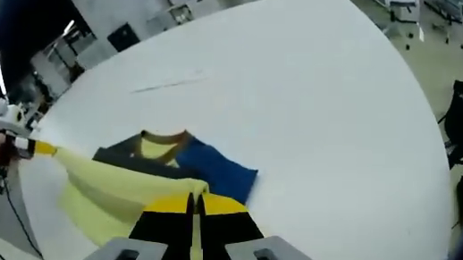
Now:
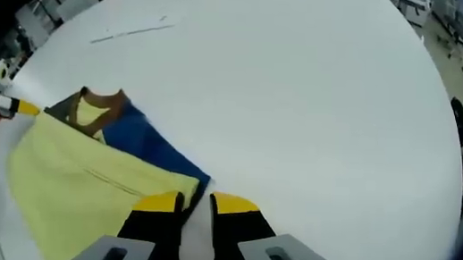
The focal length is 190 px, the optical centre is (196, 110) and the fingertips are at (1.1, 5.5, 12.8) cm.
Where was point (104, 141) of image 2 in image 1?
[178, 167]
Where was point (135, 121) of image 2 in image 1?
[204, 150]
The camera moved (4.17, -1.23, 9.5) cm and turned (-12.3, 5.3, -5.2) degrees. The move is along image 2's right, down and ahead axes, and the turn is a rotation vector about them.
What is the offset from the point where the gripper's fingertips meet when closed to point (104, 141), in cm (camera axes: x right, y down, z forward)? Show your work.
Same point in image 1: (178, 167)
Lens distortion: too large to triangulate
Depth by eye ≈ 18.1 cm
Right of the camera ≈ -9.7 cm
Down from the camera ≈ 3.3 cm
From the fingertips = (right, down, depth) - fingertips = (-9.7, 3.3, 18.1) - (1.1, 5.5, 12.8) = (-10.8, -2.2, 5.3) cm
Between the fingers? no
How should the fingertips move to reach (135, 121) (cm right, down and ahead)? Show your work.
Same point in image 1: (204, 150)
Lens distortion: small
Corrected for the turn = (204, 150) rotated by (12.3, -5.3, 5.2) degrees = (185, 108)
Shift in x = 185 - 135 = 50 px
Pixels from centre = 185 - 196 = -11 px
Depth = (focal length * move right - pixels from centre * move ahead) / shift = (190 * 4.17 - (-11) * 9.5) / 50 = (792.3 - (-104.5)) / 50 = 896.8 / 50 = 17.9 cm
Right of the camera ≈ -6.0 cm
Down from the camera ≈ 1.1 cm
From the fingertips = (right, down, depth) - fingertips = (-6.0, 1.1, 17.9) - (1.1, 5.5, 12.8) = (-7.1, -4.4, 5.1) cm
Between the fingers? no
